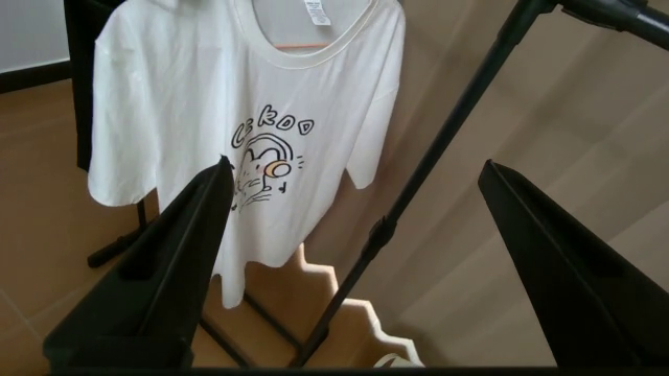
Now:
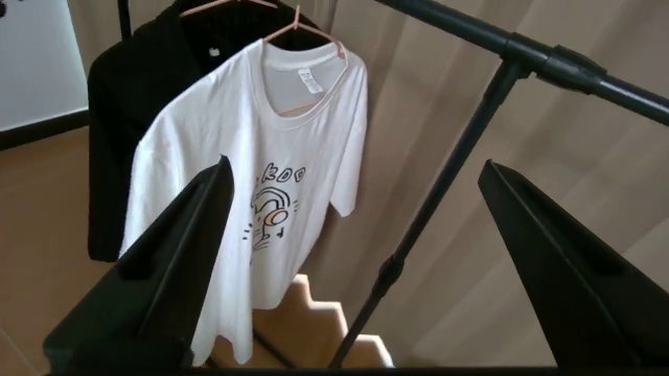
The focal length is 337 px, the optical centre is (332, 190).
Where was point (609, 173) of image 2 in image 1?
[623, 145]
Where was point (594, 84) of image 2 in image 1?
[630, 17]
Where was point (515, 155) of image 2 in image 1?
[524, 120]
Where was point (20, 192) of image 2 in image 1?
[10, 139]
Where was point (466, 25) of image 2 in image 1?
out of view
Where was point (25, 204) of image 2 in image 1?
[16, 151]
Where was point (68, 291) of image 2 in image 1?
[59, 240]
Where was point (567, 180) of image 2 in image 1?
[576, 150]
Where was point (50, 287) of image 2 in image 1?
[41, 235]
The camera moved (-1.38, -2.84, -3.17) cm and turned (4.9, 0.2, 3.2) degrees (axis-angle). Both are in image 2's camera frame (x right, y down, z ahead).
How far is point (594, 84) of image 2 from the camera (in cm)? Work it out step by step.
Match in image 1: (630, 17)
Lens distortion: too large to triangulate
Depth by eye ≈ 30.3 cm
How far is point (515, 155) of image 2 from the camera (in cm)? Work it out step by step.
Match in image 1: (524, 120)
Lens distortion: small
Without the rotation = (524, 120) rotated by (-4.9, -0.2, -3.2) degrees = (516, 139)
Disparity in y = 139 - 155 = -16 px
Pixels from centre = 139 - 190 = -51 px
Depth = (focal length × move down - pixels from centre × move ahead) / disparity = (337 × (-2.84) - (-51) × (-3.17)) / (-16) = (-957.08 - 161.67) / (-16) = -1118.75 / (-16) = 69.9 cm
